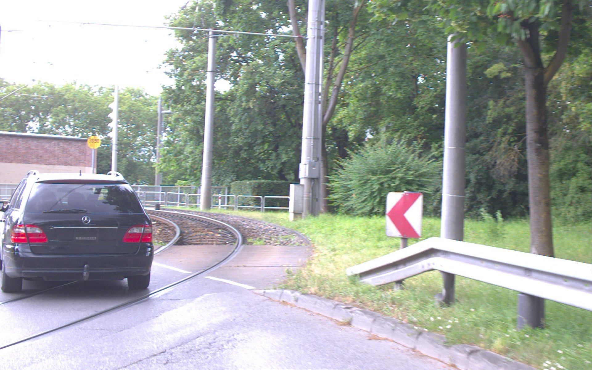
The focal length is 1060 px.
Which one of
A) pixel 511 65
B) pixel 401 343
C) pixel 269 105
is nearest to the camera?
pixel 401 343

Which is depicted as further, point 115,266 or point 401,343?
point 115,266

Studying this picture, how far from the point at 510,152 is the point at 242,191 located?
59.5ft

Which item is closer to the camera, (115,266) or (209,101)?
(115,266)

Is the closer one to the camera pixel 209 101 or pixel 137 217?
pixel 137 217

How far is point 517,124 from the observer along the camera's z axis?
36.6m

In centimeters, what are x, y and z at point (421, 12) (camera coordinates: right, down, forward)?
(197, -260, 1639)

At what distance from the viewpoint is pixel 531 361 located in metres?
7.29

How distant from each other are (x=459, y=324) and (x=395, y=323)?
89 cm

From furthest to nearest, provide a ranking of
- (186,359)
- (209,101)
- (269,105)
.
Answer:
(209,101)
(269,105)
(186,359)

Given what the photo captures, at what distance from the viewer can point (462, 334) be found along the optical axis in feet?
27.7

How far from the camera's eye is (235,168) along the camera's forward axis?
52.2m

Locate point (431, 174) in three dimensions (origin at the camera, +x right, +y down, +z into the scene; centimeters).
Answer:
(407, -18, 3123)

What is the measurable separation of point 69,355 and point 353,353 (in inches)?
91.1

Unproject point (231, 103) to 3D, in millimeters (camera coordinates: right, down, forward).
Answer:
(-3067, -3781, 51761)

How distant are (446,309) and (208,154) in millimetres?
42337

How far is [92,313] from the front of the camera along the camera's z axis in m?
11.1

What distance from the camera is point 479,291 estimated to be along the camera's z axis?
10883 millimetres

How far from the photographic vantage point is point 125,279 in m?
11.8

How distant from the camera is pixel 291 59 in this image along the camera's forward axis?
49.2m

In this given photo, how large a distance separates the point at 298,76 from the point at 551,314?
39.7 meters

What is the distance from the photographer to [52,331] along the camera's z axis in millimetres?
9776

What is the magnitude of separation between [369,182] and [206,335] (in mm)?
21557
